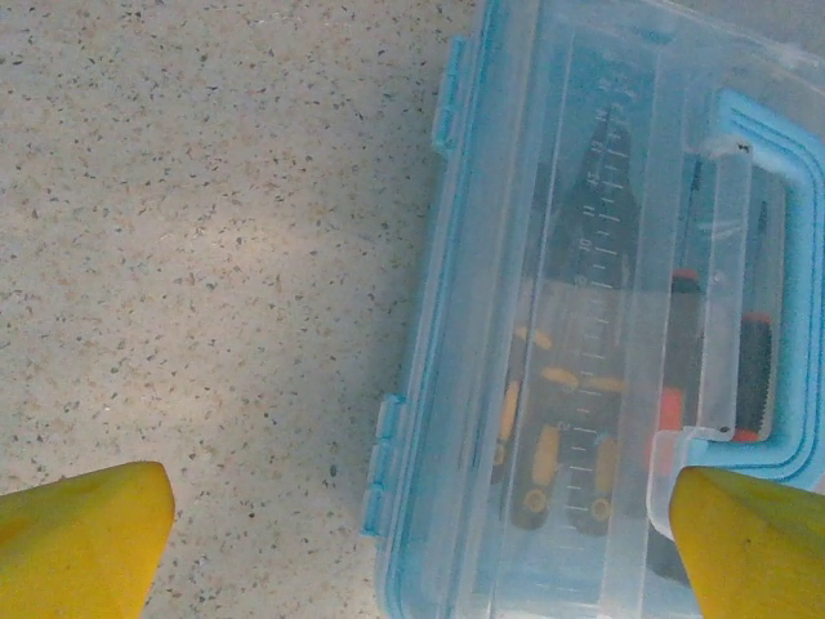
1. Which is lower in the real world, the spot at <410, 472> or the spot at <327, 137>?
The spot at <327, 137>
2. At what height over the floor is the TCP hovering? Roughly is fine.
15 cm
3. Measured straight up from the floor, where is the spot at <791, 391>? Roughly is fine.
12 cm
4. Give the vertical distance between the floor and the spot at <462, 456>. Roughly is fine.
9 cm
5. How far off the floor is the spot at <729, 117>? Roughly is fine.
12 cm
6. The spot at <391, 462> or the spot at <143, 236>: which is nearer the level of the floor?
The spot at <143, 236>
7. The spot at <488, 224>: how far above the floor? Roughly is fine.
9 cm
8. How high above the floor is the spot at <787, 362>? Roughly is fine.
12 cm
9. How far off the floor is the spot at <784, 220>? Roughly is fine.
12 cm
